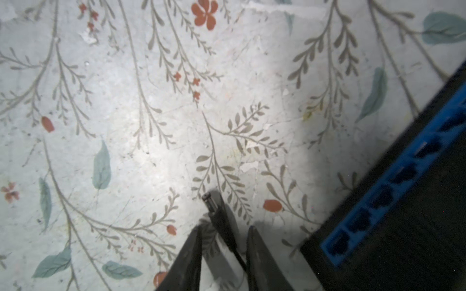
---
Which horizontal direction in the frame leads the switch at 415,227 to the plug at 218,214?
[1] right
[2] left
2
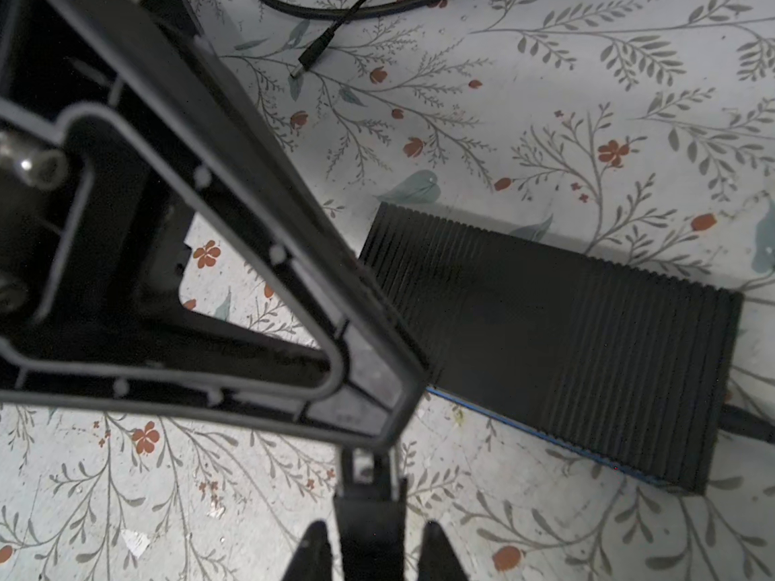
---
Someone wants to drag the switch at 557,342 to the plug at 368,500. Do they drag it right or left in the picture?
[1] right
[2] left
2
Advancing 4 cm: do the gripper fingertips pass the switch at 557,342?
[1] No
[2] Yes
1
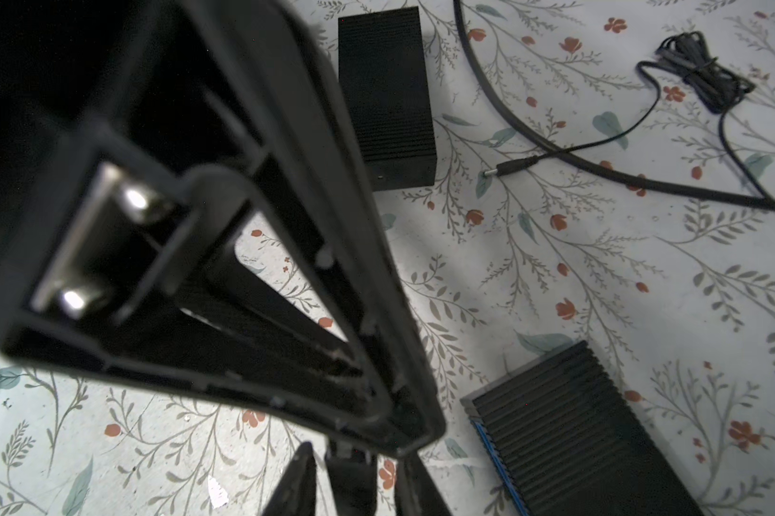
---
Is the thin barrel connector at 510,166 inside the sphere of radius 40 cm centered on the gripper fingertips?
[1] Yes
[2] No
1
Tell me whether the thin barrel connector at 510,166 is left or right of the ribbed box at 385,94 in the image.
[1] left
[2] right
2
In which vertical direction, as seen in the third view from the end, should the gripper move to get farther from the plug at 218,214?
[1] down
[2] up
1
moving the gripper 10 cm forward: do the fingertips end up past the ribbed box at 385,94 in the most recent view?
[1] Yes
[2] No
2
